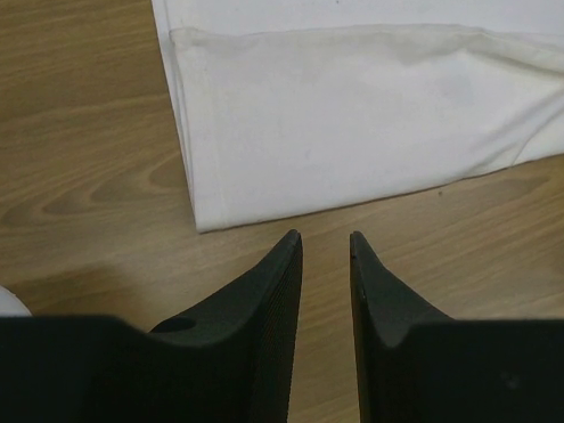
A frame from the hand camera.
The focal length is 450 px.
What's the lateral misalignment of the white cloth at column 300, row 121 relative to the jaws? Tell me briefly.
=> About 2.3 centimeters left.
